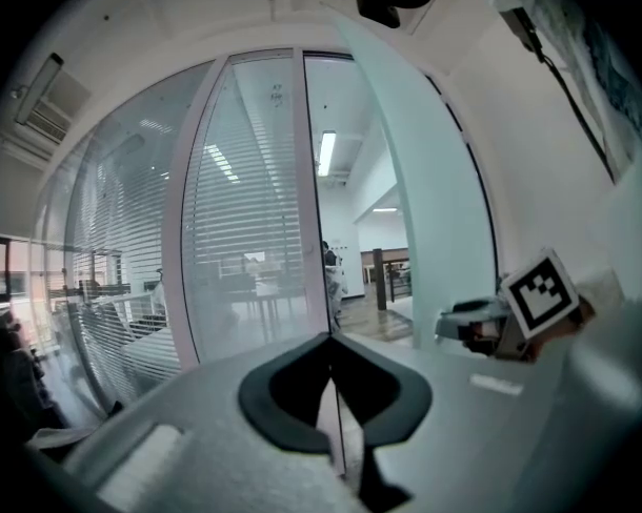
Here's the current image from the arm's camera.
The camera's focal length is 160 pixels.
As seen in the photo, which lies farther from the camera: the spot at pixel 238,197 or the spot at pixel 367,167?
The spot at pixel 367,167
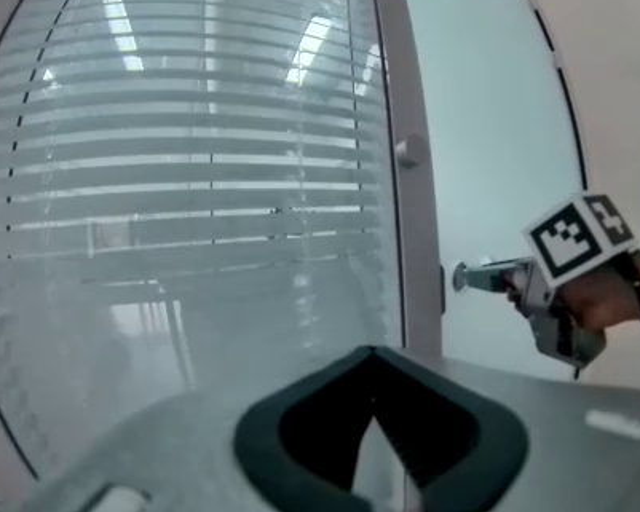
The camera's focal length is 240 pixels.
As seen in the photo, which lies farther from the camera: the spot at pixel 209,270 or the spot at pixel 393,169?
The spot at pixel 393,169
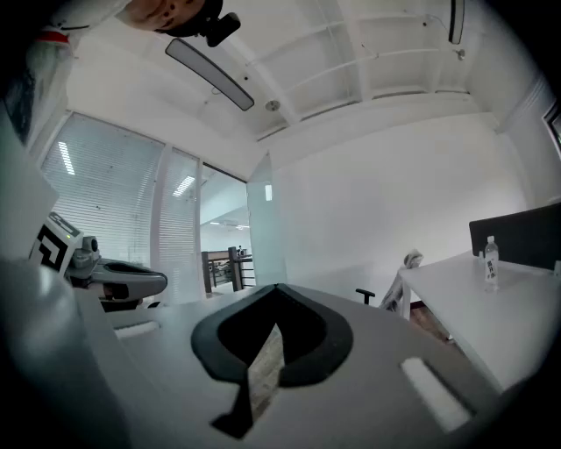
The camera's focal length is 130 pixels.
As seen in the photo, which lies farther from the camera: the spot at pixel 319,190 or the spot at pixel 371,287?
The spot at pixel 319,190
